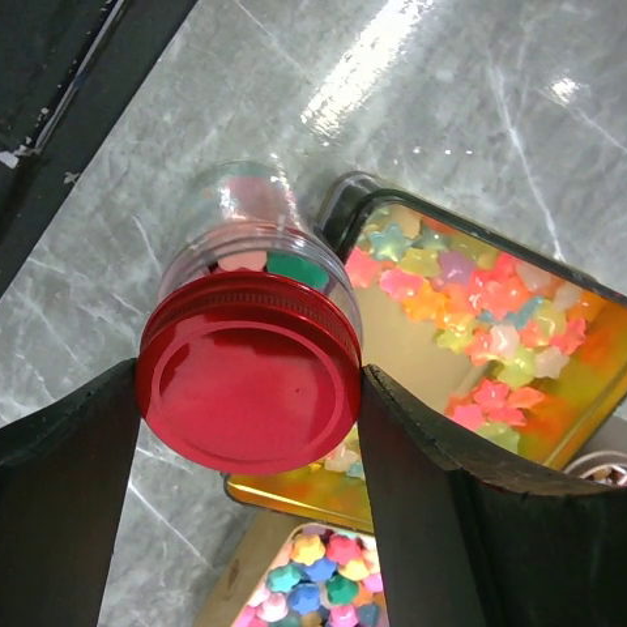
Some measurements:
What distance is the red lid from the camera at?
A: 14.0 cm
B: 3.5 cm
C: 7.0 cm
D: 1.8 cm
A
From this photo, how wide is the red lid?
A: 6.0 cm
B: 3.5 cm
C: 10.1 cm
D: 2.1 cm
A
